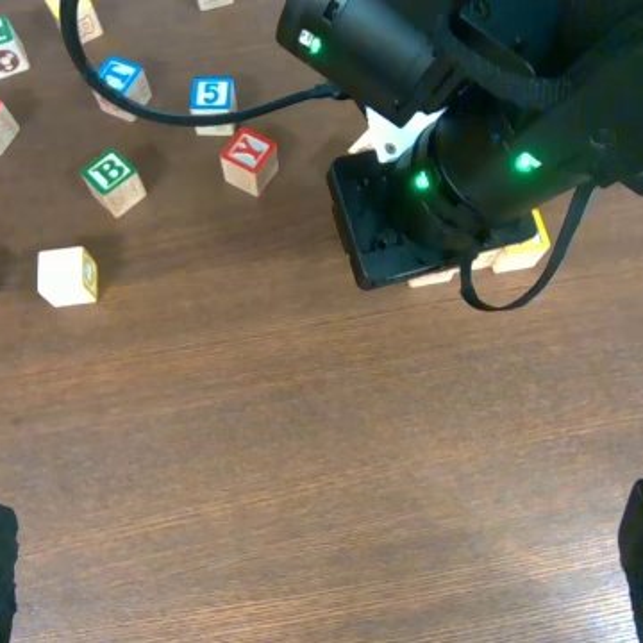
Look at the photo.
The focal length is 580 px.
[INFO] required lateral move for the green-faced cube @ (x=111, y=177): left
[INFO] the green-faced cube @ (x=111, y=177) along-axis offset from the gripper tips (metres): 0.335
